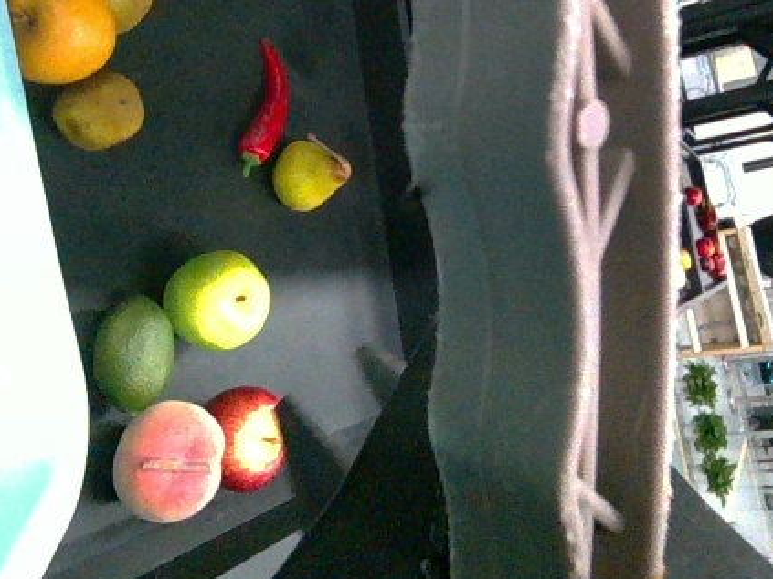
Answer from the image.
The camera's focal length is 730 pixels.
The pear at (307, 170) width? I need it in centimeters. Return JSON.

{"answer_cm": 7.3}

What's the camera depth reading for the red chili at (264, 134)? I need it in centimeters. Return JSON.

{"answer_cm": 72.7}

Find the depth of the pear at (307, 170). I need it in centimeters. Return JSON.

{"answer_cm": 73.8}

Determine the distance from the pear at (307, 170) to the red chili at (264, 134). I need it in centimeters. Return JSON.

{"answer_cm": 5.7}

